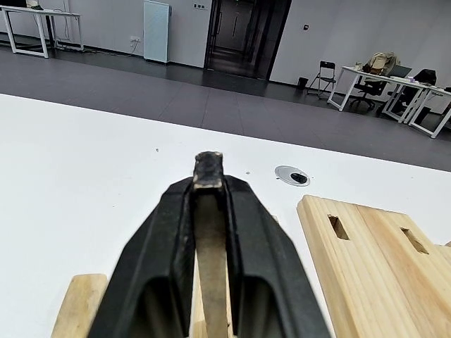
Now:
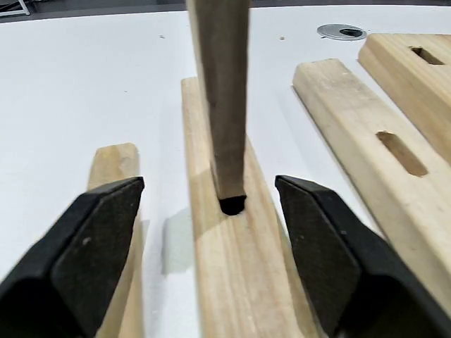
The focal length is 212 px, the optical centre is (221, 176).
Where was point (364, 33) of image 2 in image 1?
[308, 180]
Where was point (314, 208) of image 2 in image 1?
out of view
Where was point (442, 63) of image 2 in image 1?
[348, 237]
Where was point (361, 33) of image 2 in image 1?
[306, 180]
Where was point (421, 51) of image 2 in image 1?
[337, 220]
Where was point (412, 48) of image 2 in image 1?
[330, 217]
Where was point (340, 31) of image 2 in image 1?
[291, 175]
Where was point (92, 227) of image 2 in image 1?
on the gripper
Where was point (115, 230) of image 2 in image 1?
on the gripper
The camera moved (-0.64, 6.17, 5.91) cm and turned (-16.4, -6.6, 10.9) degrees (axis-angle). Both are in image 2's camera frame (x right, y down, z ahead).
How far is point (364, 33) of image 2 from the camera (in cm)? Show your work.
Match in image 1: (308, 180)
Lens distortion: small
Without the rotation = (308, 180) rotated by (16.4, 6.6, -10.9) degrees = (336, 95)
Parallax in y = 95 − 33 = 62 px
Pixels from centre = 95 − 176 = -81 px
Depth = (focal length × move down − pixels from centre × move ahead) ÷ parallax = (212 × 6.17 − (-81) × 5.91) ÷ 62 = (1308.04 − (-478.71)) ÷ 62 = 1786.75 ÷ 62 = 28.8 cm
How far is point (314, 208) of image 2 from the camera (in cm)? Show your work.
Match in image 1: out of view, so can't triangulate
Depth by eye ≈ 6.5 cm
